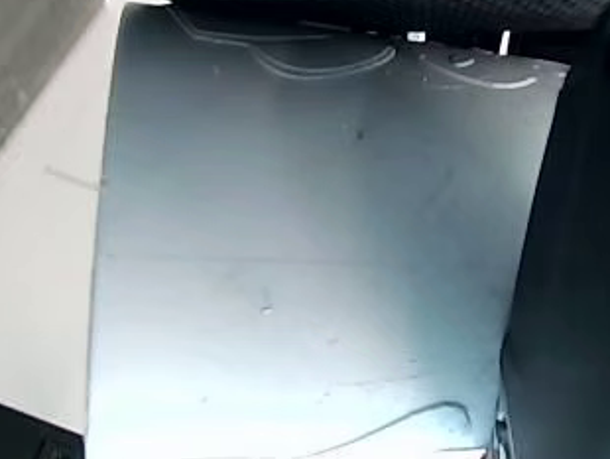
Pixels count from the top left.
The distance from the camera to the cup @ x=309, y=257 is 7.6 centimeters.
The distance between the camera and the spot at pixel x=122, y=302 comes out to 7.4 centimeters.
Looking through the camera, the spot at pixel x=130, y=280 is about 7.4 centimeters away.
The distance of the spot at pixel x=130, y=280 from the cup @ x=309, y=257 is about 2.1 centimeters.
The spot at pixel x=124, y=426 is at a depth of 7.7 centimeters.
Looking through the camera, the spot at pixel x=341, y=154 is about 7.6 centimeters away.
